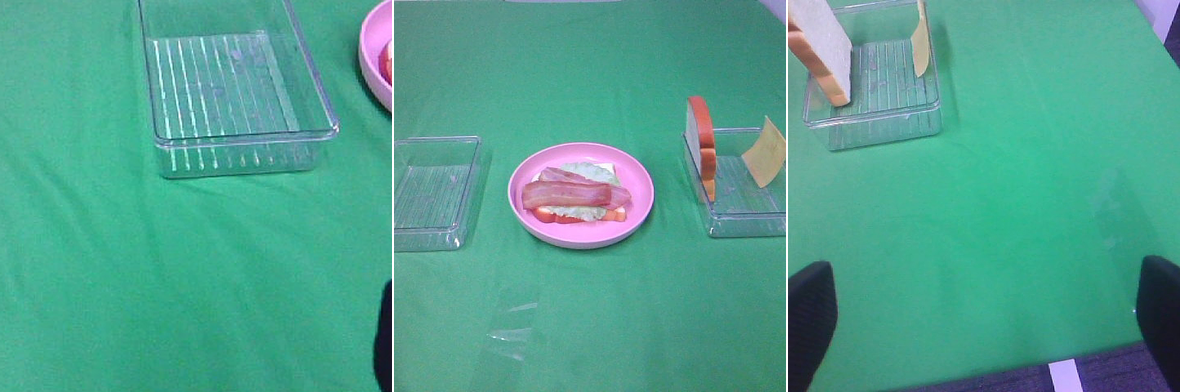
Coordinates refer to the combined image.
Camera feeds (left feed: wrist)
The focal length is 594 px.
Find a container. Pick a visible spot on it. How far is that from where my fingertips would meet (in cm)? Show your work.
Where the fingertips would meet: at (137, 325), depth ≈ 12.1 cm
Container: at (236, 153), depth ≈ 46.1 cm
Forward = object depth - fingertip depth = 46.1 - 12.1 = 34.0 cm
Right of the fingertips ≈ 7.7 cm
Down from the fingertips ≈ -4.4 cm
Straight-line distance = √(forward² + right² + down²) = √(34.0² + 7.7² + (-4.4)²) = 35.1 cm
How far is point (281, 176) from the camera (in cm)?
46.0
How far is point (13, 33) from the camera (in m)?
0.573
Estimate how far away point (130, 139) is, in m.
0.485
